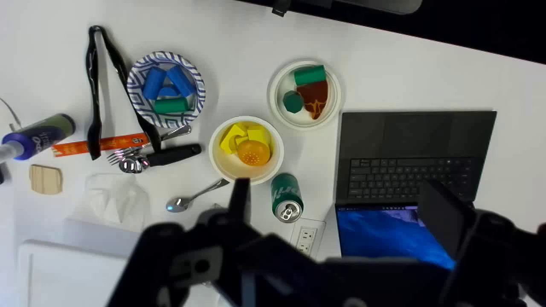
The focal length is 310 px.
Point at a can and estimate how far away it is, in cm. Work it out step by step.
Pixel: (286, 198)
Edges: (271, 198), (300, 196)
Size in pixels = √((300 - 271)² + (198 - 196)²) = 29 px
Real size ≈ 6.1 cm
Distance from the camera = focal length × real size / size in pixels = 310 × 6.1 / 29 = 65.2 cm
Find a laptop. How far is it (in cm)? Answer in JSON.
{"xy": [396, 179], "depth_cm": 73.6}
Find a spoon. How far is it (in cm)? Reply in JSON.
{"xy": [179, 205], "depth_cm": 72.7}
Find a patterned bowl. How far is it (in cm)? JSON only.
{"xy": [137, 87], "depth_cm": 60.7}
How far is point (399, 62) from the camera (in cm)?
65.0
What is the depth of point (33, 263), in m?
0.712
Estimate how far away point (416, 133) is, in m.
0.698
